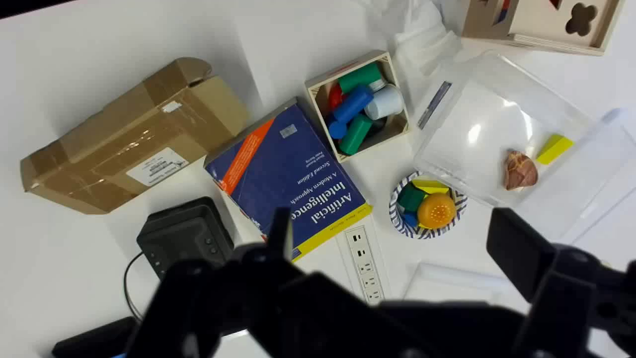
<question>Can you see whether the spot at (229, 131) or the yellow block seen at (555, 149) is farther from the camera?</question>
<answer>In terms of distance to the camera, between the spot at (229, 131) and the yellow block seen at (555, 149) the larger belongs to the yellow block seen at (555, 149).</answer>
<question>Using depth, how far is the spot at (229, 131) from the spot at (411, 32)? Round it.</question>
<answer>The spot at (229, 131) and the spot at (411, 32) are 32 centimetres apart.</answer>
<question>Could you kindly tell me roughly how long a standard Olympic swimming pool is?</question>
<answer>A standard Olympic swimming pool is 50 metres long.</answer>
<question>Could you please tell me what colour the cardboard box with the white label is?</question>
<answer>The cardboard box is brown.</answer>
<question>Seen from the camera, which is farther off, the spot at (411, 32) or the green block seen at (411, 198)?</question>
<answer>Of the spot at (411, 32) and the green block seen at (411, 198), the more remote from the camera is the green block seen at (411, 198).</answer>
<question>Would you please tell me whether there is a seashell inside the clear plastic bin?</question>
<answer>Yes, there is a brownish seashell in the clear plastic bin.</answer>
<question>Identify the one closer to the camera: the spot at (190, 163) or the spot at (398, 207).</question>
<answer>In this photo, of the spot at (190, 163) and the spot at (398, 207), the one closer to the camera is the spot at (190, 163).</answer>
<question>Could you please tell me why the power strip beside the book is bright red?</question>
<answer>Actually, the power strip beside the book is white, not bright red.</answer>
